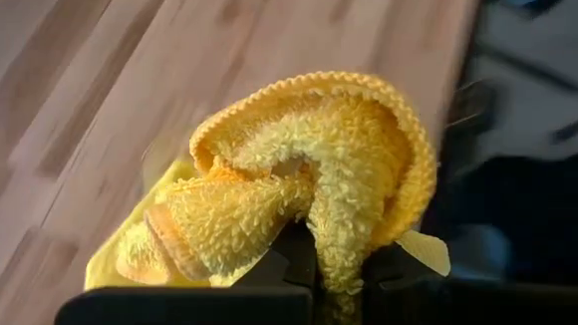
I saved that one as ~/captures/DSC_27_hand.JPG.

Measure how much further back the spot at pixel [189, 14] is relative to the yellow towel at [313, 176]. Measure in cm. 25.1 cm
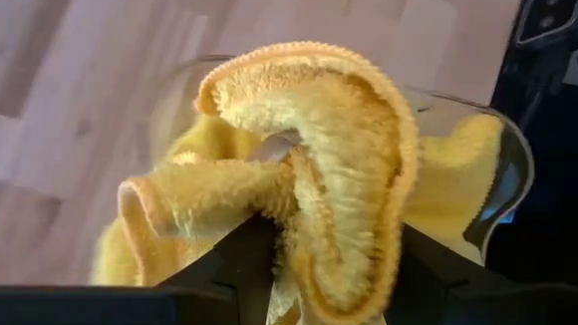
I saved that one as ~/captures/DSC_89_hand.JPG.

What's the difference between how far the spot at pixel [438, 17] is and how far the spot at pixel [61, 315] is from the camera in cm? 21.6 cm
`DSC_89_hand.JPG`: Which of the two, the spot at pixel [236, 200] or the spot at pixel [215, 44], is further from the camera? The spot at pixel [215, 44]
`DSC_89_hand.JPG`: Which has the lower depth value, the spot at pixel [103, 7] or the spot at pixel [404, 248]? The spot at pixel [404, 248]
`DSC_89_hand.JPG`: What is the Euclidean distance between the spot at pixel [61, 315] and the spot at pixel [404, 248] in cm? 6.7 cm
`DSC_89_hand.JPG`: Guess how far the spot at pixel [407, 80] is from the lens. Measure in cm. 24.8 cm
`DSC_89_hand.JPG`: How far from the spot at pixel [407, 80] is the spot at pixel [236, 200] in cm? 20.2 cm
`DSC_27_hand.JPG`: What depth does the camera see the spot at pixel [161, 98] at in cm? 30.7 cm
